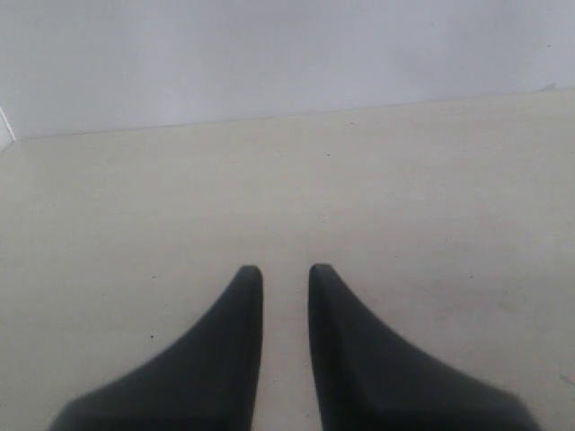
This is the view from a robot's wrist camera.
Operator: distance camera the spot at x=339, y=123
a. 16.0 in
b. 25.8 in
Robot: b
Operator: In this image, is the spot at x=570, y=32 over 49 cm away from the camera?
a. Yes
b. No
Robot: a
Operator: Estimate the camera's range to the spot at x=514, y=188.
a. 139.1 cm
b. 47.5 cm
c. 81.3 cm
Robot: b
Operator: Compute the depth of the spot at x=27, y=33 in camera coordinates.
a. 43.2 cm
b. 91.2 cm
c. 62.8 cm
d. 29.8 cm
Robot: c
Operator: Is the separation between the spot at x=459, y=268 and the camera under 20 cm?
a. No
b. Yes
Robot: a
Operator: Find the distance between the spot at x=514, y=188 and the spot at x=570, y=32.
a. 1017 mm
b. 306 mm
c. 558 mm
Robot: b
